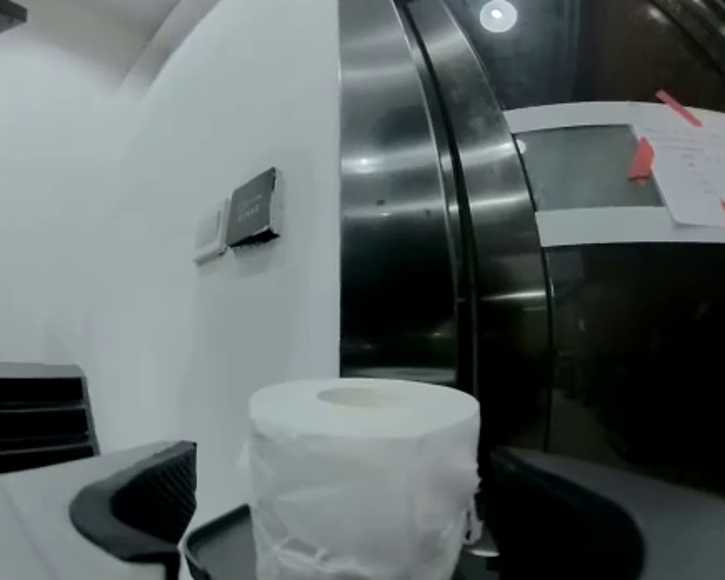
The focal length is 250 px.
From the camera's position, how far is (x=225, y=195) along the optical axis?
353mm

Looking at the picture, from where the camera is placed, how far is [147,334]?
1.364ft

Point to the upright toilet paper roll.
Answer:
(364, 467)

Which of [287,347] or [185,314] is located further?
[185,314]

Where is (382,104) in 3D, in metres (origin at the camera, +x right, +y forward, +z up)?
(0.019, 0.188, 0.153)

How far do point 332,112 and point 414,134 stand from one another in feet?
0.557

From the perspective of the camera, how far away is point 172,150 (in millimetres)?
535

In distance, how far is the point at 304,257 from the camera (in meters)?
0.256

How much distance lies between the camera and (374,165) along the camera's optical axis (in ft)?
0.588

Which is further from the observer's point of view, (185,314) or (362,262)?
(185,314)

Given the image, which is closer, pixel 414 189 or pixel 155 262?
pixel 414 189

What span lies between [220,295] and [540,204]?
46.6cm

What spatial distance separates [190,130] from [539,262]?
776 mm

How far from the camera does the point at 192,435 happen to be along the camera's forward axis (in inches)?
11.67

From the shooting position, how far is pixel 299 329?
0.241 m

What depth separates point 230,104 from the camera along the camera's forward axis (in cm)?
43.6

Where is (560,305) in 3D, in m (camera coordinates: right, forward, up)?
(0.257, 0.287, -0.013)

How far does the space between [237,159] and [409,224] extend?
1.145ft
